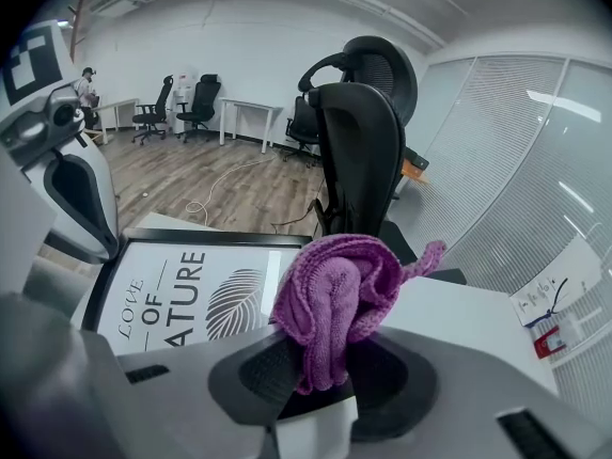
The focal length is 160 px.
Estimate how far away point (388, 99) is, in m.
0.125
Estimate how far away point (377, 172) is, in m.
0.183
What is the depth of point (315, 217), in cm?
159.7
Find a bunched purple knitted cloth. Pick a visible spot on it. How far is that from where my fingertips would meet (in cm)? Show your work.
Where the fingertips would meet: at (314, 320), depth ≈ 10.7 cm
Bunched purple knitted cloth: at (339, 297), depth ≈ 8.0 cm
Forward = object depth - fingertip depth = 8.0 - 10.7 = -2.7 cm
Right of the fingertips ≈ 1.4 cm
Down from the fingertips ≈ -2.6 cm
Straight-line distance = √(forward² + right² + down²) = √((-2.7)² + 1.4² + (-2.6)²) = 4.0 cm
